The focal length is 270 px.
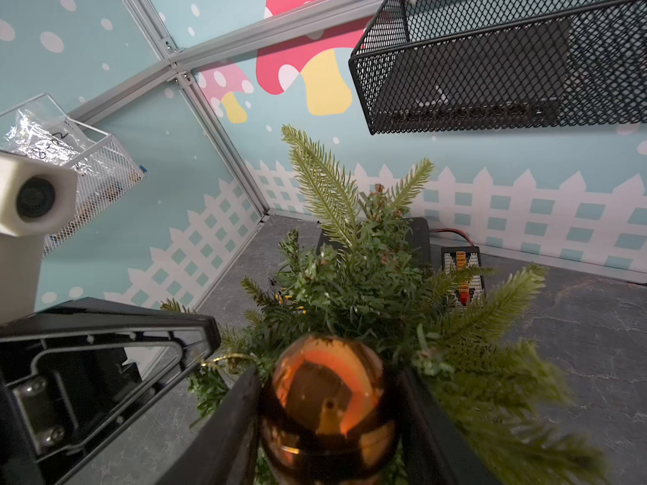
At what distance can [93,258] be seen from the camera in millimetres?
571

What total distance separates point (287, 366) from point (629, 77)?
28.1 cm

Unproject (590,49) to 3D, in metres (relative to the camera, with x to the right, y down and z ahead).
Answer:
(0.183, -0.123, 0.176)

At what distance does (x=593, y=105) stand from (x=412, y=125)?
13.9 cm

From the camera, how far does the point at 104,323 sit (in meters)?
0.13

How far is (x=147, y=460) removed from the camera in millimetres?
495

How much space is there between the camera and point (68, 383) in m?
0.13

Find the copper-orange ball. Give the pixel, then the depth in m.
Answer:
(328, 403), 0.074 m

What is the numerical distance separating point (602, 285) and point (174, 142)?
88.4 centimetres

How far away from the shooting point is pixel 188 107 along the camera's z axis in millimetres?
661

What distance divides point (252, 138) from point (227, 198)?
0.19m

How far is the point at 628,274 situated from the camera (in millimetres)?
442

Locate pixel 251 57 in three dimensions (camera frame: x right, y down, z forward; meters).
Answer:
(-0.140, -0.337, 0.525)

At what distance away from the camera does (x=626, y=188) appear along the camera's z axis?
37.5 cm

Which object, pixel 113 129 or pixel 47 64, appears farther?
pixel 113 129

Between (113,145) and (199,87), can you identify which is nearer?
(113,145)

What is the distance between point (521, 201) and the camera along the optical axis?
0.46 m

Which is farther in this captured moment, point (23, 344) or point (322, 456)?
point (23, 344)
